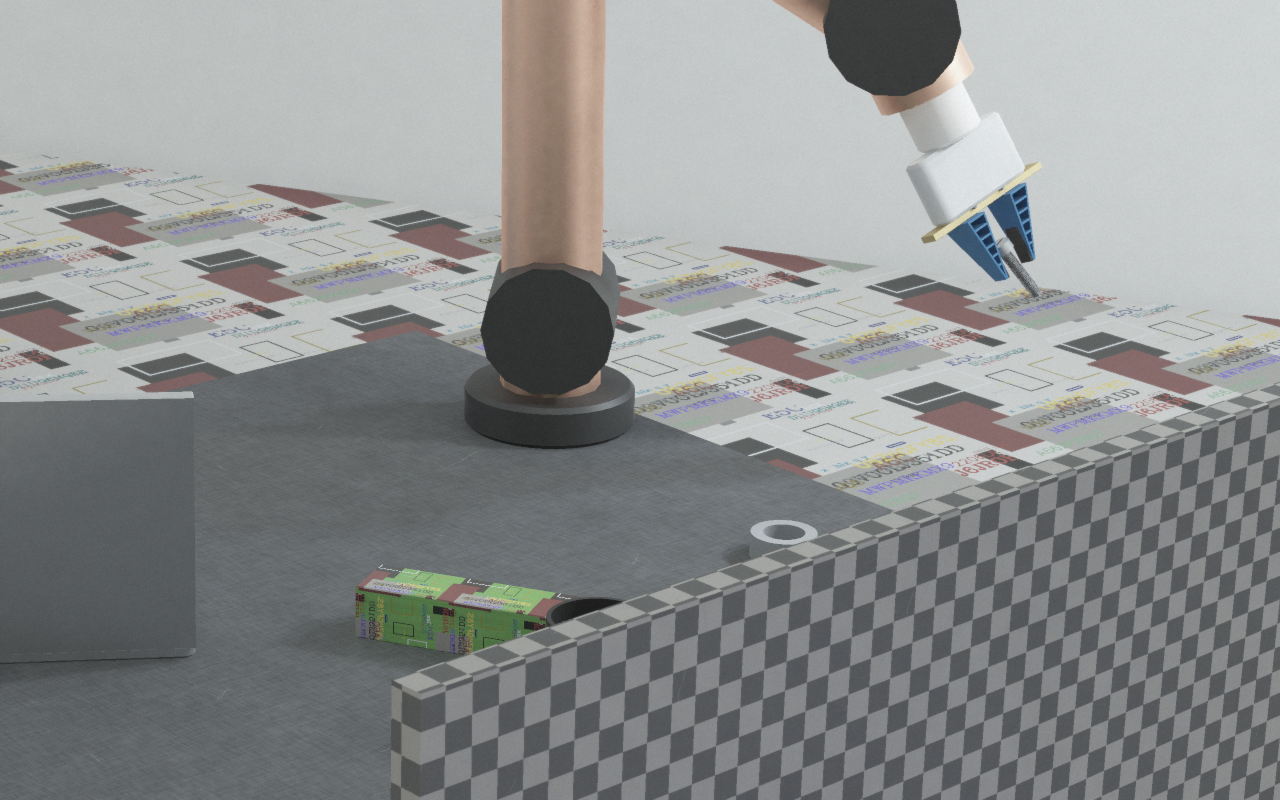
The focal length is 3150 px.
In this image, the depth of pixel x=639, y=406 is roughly 4.5m.
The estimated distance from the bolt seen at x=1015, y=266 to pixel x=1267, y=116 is 2.5m.
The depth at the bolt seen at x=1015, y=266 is 2.6m.
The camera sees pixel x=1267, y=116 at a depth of 4.9m.
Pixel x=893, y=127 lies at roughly 5.2m from the camera.
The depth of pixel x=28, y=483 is 2.1m.
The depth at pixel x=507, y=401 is 2.6m.
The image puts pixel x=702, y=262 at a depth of 5.2m.
